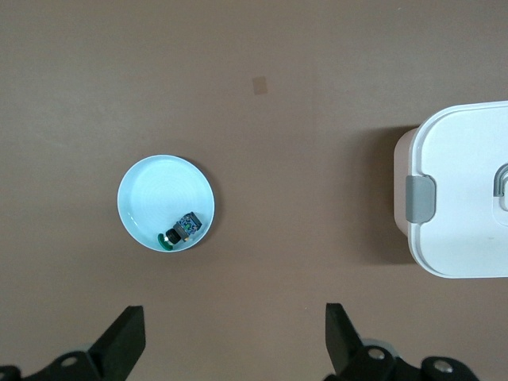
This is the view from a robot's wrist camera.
A string stretched from the green-capped switch at pixel (182, 231) to the white box at pixel (465, 198) would measure 44.9 centimetres.
From the image, the width of the pale blue plate at pixel (146, 190) is estimated at 18.5 centimetres.
The range from the camera to the white box at pixel (465, 198) is 40.7 centimetres.
